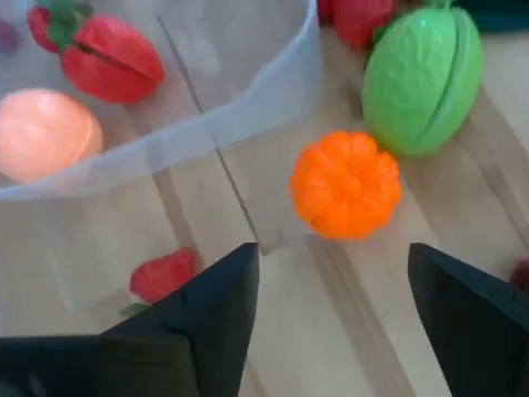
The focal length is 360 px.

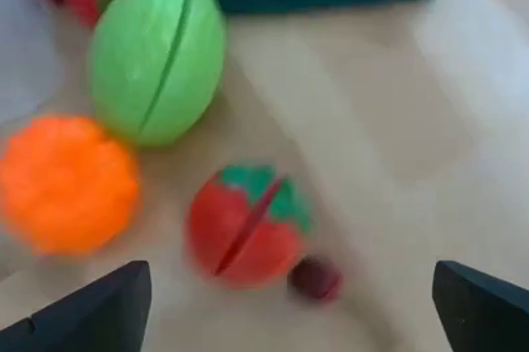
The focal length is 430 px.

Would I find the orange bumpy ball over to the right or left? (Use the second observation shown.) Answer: left
